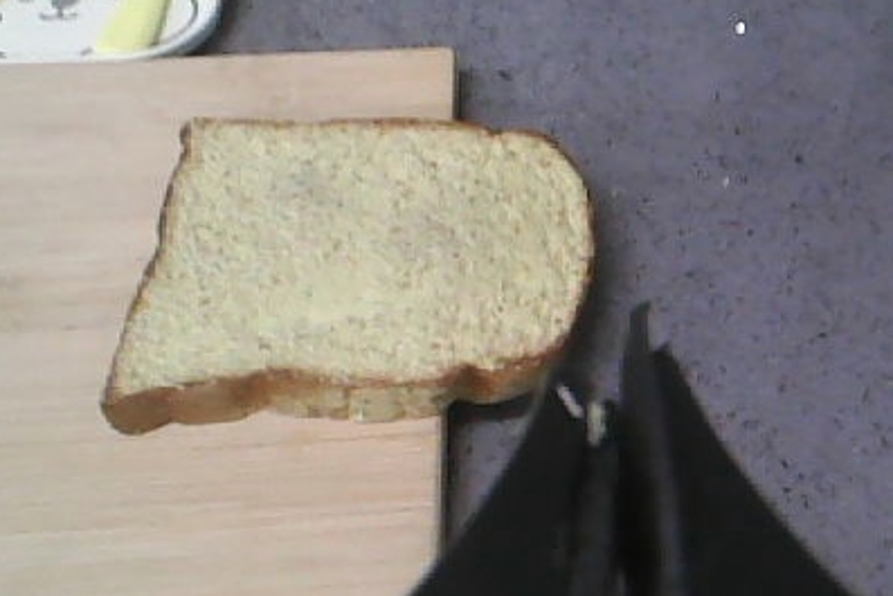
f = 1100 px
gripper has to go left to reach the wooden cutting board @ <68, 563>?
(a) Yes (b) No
(a) Yes
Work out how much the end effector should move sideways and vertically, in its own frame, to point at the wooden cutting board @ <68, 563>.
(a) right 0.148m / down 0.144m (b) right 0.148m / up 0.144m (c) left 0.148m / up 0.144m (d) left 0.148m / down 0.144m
(d) left 0.148m / down 0.144m
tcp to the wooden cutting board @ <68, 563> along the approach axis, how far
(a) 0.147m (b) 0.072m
(a) 0.147m
